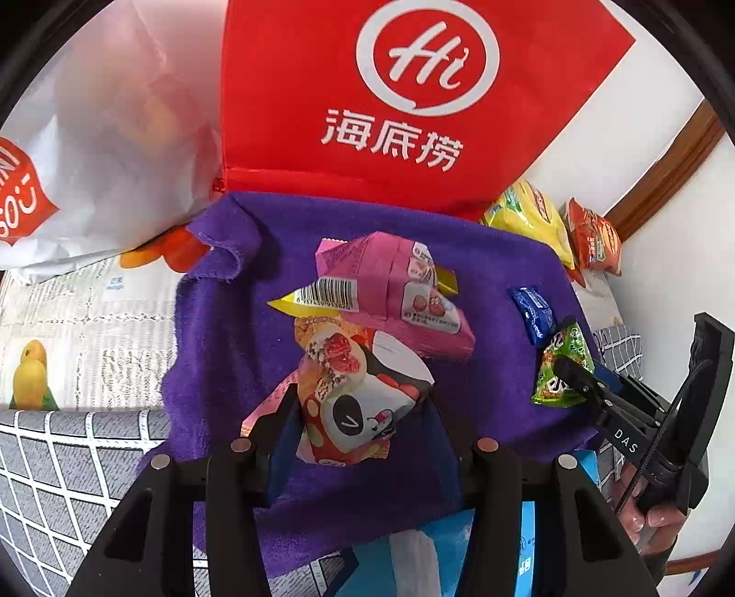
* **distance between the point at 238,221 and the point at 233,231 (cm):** 1.0
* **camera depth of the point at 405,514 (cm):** 11.6
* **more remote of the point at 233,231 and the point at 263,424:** point at 233,231
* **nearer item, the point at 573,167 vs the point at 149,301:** point at 149,301
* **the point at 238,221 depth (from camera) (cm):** 15.6
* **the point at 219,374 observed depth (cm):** 12.6
